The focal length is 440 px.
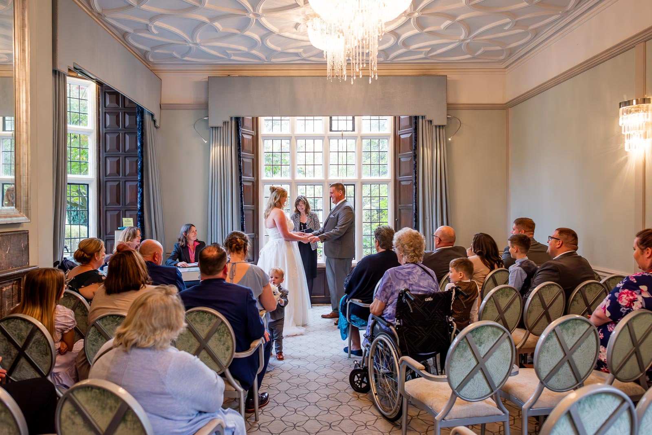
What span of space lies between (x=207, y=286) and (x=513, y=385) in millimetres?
1738

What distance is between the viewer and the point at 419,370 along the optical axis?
2.22m

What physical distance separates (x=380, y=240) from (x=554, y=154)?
9.66 feet

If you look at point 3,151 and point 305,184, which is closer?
point 3,151

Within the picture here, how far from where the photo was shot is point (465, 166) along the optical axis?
22.3 ft

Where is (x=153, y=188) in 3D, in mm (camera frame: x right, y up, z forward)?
(-2401, 401, 6164)

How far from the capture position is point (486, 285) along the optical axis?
346 cm

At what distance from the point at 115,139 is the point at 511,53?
222 inches

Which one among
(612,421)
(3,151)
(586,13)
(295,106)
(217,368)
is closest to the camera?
(612,421)

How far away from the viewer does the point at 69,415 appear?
54.3 inches

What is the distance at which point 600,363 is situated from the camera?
249 cm

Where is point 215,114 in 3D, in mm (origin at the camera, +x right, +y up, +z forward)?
(-1619, 1512, 6469)

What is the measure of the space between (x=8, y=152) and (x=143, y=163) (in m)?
3.11

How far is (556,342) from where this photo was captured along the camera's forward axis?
201 cm

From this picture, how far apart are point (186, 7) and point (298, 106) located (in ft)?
7.42

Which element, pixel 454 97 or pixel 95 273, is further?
pixel 454 97

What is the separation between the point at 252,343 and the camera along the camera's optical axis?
8.63ft

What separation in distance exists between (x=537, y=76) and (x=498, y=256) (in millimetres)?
3140

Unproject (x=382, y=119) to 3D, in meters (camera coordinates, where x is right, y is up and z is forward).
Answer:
(0.92, 1.61, 7.23)

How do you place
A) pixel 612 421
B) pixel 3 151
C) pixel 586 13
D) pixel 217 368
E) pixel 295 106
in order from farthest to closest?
pixel 295 106, pixel 586 13, pixel 3 151, pixel 217 368, pixel 612 421

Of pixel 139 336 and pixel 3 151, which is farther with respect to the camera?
pixel 3 151

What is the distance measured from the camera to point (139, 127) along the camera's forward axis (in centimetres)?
605

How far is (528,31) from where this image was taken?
534cm
